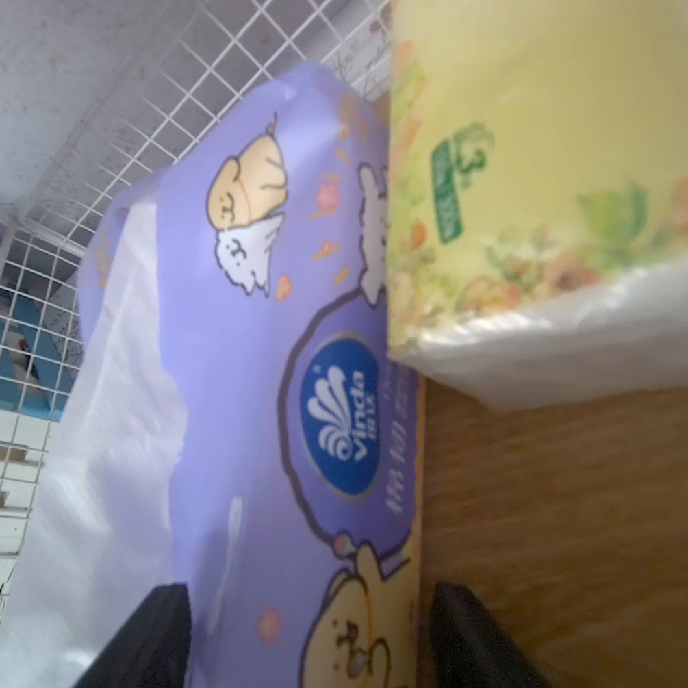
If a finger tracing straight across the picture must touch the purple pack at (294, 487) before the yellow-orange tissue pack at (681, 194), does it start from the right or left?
left
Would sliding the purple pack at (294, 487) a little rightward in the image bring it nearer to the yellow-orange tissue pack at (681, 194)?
yes
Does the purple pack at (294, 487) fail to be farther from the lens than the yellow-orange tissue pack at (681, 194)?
no
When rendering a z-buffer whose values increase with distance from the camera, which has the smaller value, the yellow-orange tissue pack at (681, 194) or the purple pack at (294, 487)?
the yellow-orange tissue pack
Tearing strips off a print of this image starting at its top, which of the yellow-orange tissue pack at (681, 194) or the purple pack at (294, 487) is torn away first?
the yellow-orange tissue pack
